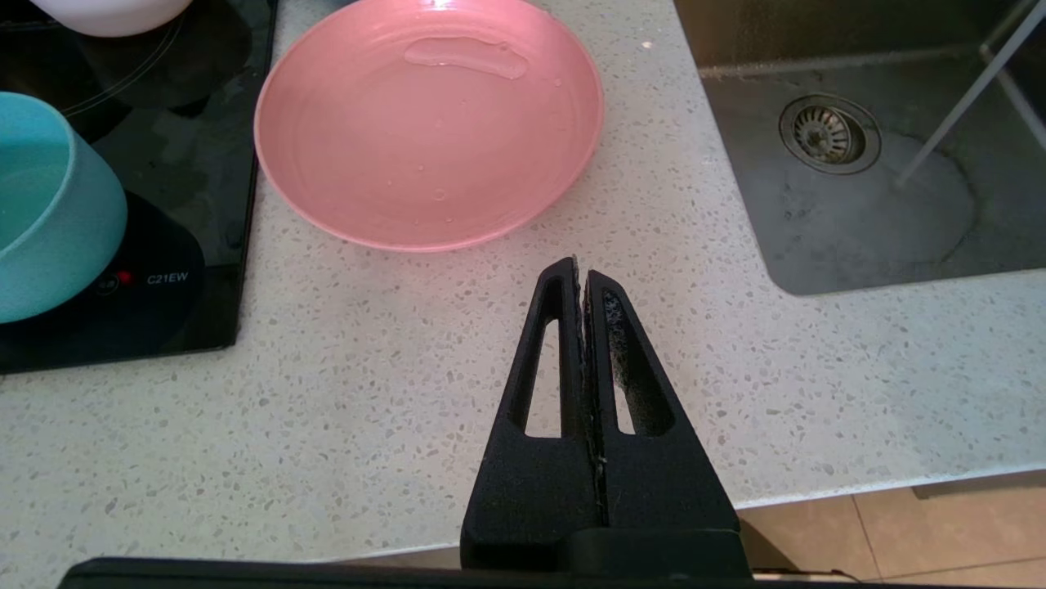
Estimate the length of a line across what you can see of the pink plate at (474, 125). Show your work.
True span ≈ 20.3 cm
Edges: (255, 125), (601, 125)
Span in pixels = 601 - 255 = 346 px
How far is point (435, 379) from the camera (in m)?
0.268
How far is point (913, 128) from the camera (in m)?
0.609
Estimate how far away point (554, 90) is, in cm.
34.6
